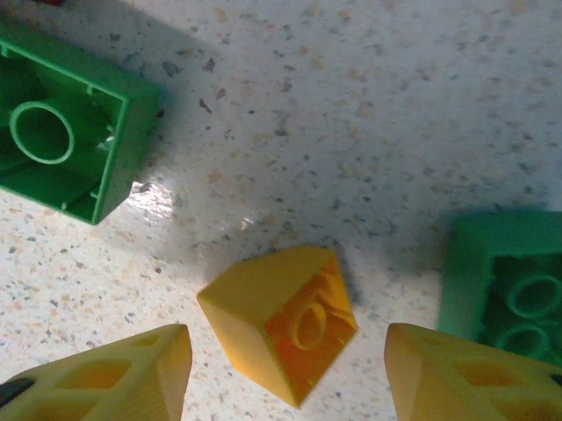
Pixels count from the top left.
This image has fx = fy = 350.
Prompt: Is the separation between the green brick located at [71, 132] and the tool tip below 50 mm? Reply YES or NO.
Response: NO.

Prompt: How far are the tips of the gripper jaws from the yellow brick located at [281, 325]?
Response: 0.7 cm.

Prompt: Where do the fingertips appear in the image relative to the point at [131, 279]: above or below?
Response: Below.

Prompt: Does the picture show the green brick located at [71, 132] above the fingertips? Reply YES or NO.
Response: YES.

